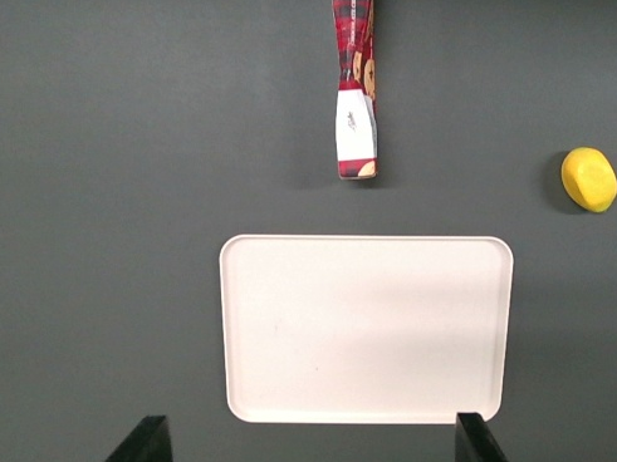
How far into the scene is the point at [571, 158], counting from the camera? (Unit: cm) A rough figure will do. 52
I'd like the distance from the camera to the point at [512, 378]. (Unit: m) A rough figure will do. 0.59
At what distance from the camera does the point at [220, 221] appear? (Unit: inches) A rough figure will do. 23
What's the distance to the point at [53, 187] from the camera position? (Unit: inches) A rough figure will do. 23
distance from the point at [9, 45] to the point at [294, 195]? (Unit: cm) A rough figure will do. 34
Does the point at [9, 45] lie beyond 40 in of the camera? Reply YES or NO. NO
